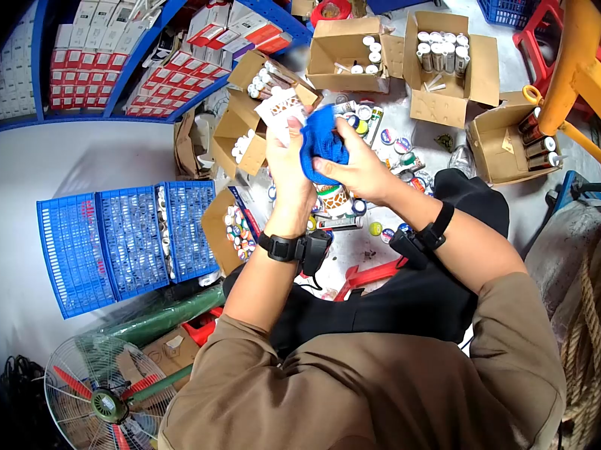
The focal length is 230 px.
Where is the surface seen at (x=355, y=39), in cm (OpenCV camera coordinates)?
(21.9, -77.9, 71.7)

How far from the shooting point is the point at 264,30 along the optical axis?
0.72 meters

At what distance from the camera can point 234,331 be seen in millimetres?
324

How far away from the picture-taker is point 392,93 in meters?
0.85

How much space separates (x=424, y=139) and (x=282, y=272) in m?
0.83

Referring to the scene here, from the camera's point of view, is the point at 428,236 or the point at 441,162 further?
the point at 441,162

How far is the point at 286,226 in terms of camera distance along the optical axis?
1.068 ft

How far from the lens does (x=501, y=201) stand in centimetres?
31.5

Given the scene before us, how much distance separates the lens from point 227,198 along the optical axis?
1.48 metres

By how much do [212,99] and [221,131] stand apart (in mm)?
670

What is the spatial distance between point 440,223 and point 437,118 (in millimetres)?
540

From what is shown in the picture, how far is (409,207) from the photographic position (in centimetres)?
28.8

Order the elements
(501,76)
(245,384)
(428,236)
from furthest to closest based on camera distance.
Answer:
(501,76)
(428,236)
(245,384)

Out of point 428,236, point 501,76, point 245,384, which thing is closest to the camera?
point 245,384

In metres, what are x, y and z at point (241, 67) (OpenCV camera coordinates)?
(-0.308, -0.786, 0.938)

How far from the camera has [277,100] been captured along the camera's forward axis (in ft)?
0.91

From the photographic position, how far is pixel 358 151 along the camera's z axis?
287 millimetres

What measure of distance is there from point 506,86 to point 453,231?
960mm

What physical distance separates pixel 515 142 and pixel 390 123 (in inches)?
22.88

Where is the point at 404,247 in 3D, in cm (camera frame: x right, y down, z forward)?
(16.0, 3.6, 33.3)

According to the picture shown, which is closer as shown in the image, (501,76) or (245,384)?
(245,384)

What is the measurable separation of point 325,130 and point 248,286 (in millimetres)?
252
